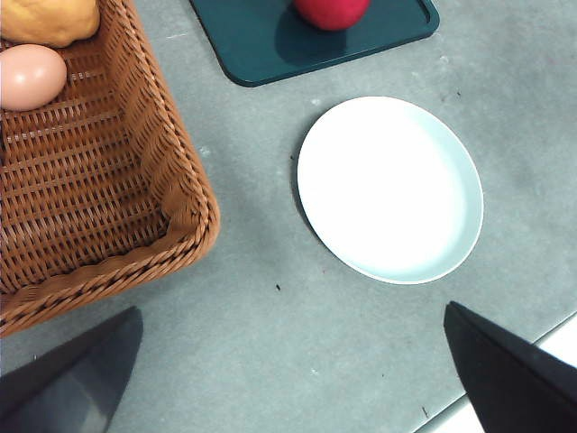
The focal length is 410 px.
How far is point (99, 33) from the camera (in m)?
0.35
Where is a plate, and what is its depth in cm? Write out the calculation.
Position in the image: (389, 189)
Edges: (318, 118), (462, 262)
Size in the image = sqrt((462 - 318)^2 + (262 - 118)^2) = 204 px
True size: about 18.7 cm
Depth = focal length * true size / size in the image = 410 * 18.7 / 204 = 37.6 cm
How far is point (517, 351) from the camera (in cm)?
9.0
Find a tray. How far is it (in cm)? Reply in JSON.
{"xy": [262, 41], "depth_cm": 41.5}
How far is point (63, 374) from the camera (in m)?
0.09
